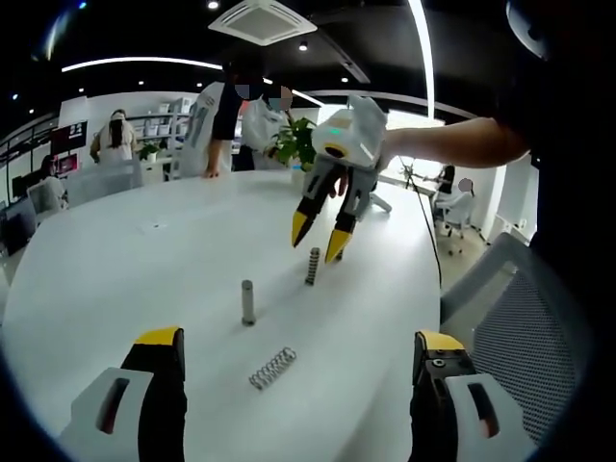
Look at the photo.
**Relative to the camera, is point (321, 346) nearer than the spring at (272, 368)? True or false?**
False.

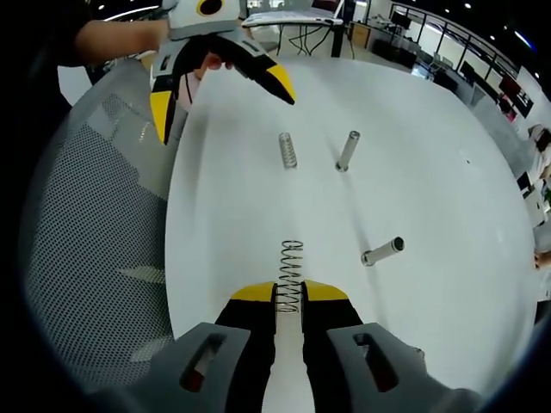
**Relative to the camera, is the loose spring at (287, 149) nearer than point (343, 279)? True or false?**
False.

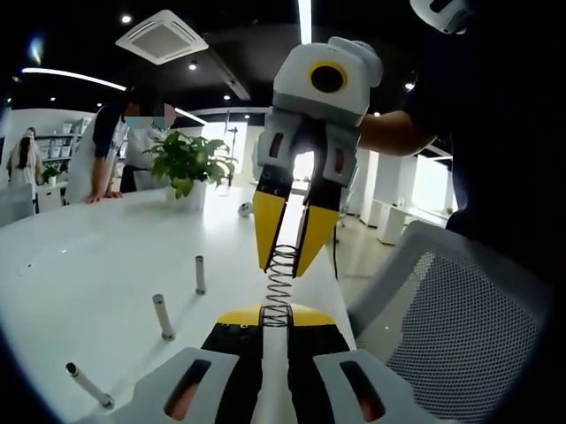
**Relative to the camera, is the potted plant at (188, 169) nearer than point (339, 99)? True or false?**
False.

